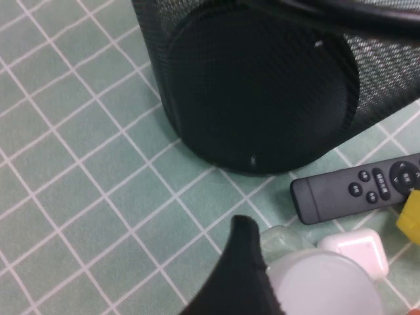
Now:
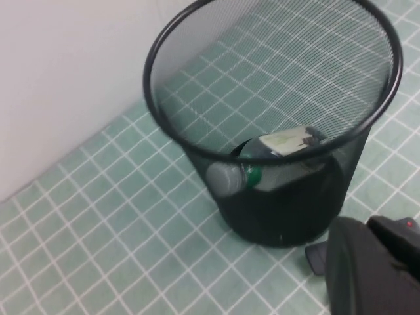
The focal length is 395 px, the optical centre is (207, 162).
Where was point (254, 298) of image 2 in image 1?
[205, 248]
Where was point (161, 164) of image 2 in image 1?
[70, 12]
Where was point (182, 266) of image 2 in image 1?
[97, 188]
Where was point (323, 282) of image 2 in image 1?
[310, 233]
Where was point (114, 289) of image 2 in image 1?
out of view
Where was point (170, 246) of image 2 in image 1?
[78, 154]
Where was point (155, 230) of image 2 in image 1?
[52, 125]
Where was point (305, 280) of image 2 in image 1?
[283, 225]
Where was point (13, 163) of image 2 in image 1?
out of view
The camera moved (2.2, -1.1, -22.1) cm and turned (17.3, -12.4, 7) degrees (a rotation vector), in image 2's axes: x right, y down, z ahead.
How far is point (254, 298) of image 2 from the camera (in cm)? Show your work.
Match in image 1: (205, 248)
Lens distortion: small
Corrected for the turn = (205, 248) rotated by (-17.3, 12.4, -7) degrees = (318, 385)
Parallax in y = 385 − 298 = 87 px
Pixels from centre = 385 − 162 = 223 px
Depth = (focal length × move down − pixels from centre × move ahead) ÷ parallax = (395 × (-1.1) − 223 × (-22.1)) ÷ 87 = (-434.5 − (-4928.3)) ÷ 87 = 4493.8 ÷ 87 = 51.7 cm
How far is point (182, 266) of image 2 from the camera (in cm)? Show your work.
Match in image 1: (97, 188)
Lens distortion: small
Corrected for the turn = (97, 188) rotated by (-17.3, 12.4, -7) degrees = (193, 320)
Parallax in y = 320 − 266 = 54 px
Pixels from centre = 320 − 162 = 158 px
Depth = (focal length × move down − pixels from centre × move ahead) ÷ parallax = (395 × (-1.1) − 158 × (-22.1)) ÷ 54 = (-434.5 − (-3491.8)) ÷ 54 = 3057.3 ÷ 54 = 56.6 cm
